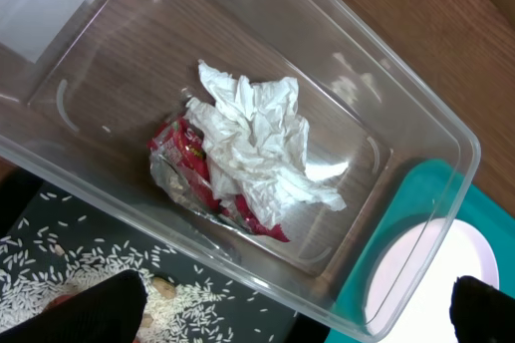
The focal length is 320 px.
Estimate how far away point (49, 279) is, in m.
0.25
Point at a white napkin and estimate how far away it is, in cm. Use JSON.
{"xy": [254, 129], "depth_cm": 26.7}
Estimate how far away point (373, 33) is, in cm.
23.0
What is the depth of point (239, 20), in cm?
28.7
